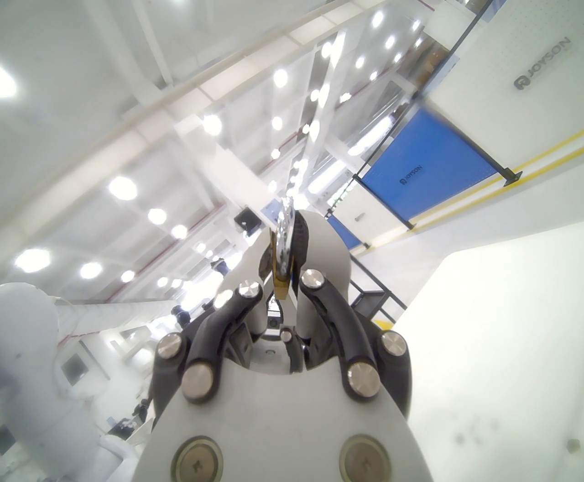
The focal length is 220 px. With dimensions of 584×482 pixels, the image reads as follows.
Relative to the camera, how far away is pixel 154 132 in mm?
2542

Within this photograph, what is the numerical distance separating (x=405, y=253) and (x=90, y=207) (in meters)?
4.37

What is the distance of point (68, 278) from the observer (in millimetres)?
3555

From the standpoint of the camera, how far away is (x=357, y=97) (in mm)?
4924

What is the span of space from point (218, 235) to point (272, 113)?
334.5cm

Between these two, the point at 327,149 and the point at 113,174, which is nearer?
the point at 113,174

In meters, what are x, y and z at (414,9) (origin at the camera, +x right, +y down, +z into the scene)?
(2.331, -4.069, 3.610)

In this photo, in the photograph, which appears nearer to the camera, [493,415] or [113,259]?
[493,415]

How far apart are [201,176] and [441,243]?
3.90 m

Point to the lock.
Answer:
(282, 228)

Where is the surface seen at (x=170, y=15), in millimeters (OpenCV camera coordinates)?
(-1233, -2308, 2142)

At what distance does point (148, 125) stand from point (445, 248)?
352.8 cm

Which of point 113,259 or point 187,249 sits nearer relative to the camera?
point 113,259

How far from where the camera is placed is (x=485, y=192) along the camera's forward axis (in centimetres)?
209.4

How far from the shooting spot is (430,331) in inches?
17.74

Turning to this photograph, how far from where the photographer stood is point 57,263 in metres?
3.19

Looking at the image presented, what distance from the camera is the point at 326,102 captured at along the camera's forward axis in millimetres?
4196

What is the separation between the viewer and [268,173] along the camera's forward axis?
521.5 cm
